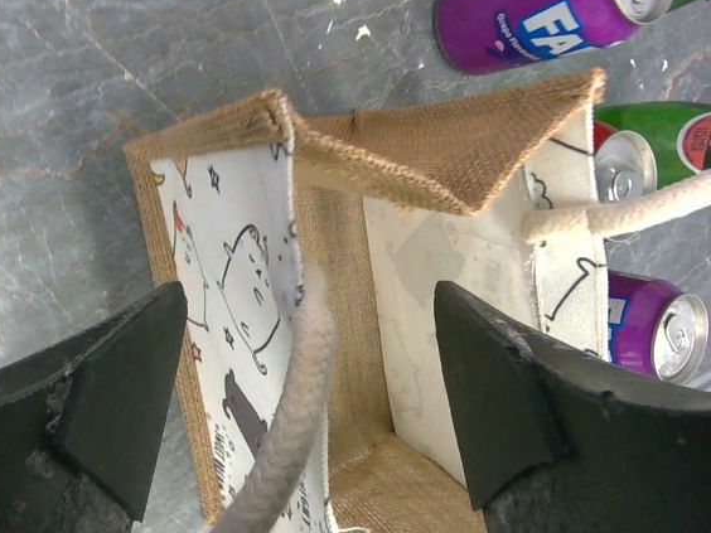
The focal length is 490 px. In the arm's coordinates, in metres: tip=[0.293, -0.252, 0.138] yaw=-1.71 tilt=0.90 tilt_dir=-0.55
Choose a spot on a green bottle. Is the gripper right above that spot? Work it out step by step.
Green bottle: pixel (676, 129)
Spot straight below the gripper: (203, 250)
Gap right in the picture ≈ 0.253 m
Gap up in the picture ≈ 0.066 m
Picture right, in the arm's axes = (cos(yaw), sin(yaw)) = (cos(-1.71), sin(-1.71)) = (-0.139, -0.990)
Picture up, in the arm's axes = (-sin(yaw), cos(yaw)) = (0.990, -0.139)
Move = gap right · picture right + gap up · picture up = 0.253 · (-0.139, -0.990) + 0.066 · (0.990, -0.139) = (0.030, -0.260) m
New position = tip + move = (0.293, -0.252) + (0.030, -0.260) = (0.323, -0.512) m
Distance to move = √(0.030² + (-0.260)²) = 0.262 m
Lined up (within 0.02 m)? 0.262 ≥ 0.02, so no
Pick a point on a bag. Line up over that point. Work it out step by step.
Bag: pixel (468, 192)
Spot straight below the gripper: (203, 250)
Gap right in the picture ≈ 0.045 m
Gap up in the picture ≈ 0.031 m
Picture right, in the arm's axes = (cos(yaw), sin(yaw)) = (cos(-1.71), sin(-1.71)) = (-0.139, -0.990)
Picture up, in the arm's axes = (-sin(yaw), cos(yaw)) = (0.990, -0.139)
Move = gap right · picture right + gap up · picture up = 0.045 · (-0.139, -0.990) + 0.031 · (0.990, -0.139) = (0.024, -0.049) m
New position = tip + move = (0.293, -0.252) + (0.024, -0.049) = (0.317, -0.301) m
Distance to move = √(0.024² + (-0.049)²) = 0.055 m
Lined up before moving (within 0.02 m)? 0.055 ≥ 0.02, so no
